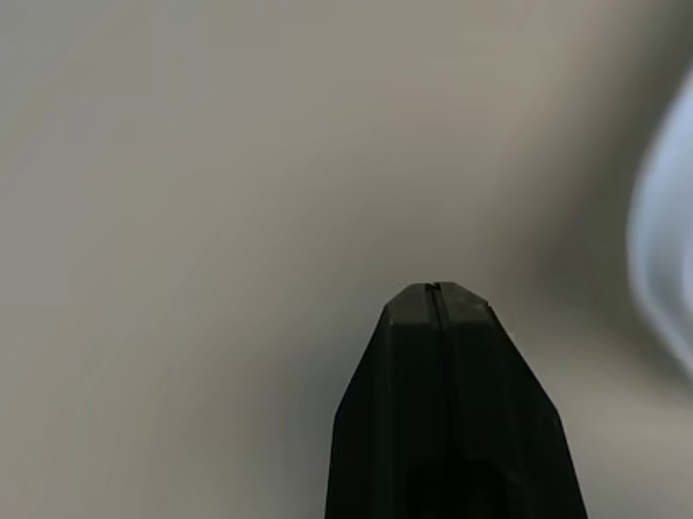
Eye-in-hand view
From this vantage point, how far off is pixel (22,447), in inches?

7.5 in

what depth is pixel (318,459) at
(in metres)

0.167 m

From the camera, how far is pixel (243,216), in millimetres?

194 mm

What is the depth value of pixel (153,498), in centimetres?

17.5 cm

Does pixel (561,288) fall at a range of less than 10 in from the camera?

yes

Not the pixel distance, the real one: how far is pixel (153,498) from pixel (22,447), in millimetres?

46 mm

